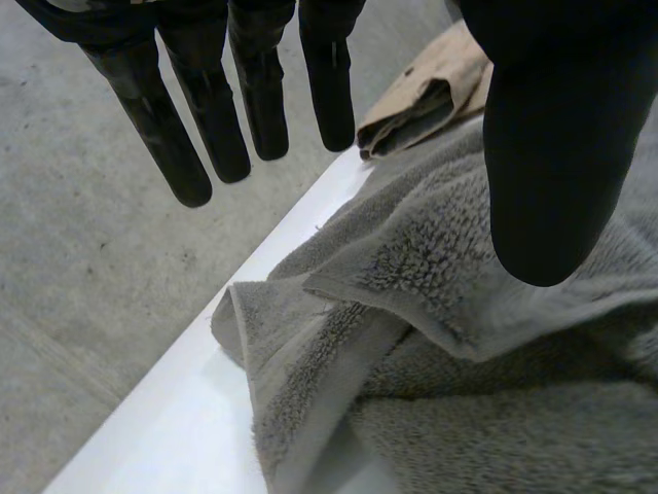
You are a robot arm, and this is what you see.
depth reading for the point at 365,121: 56.1 cm
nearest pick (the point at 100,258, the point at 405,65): The point at 100,258
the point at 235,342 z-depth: 37.3 cm
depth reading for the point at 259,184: 75.7 cm
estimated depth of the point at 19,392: 46.9 cm
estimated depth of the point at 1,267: 48.3 cm
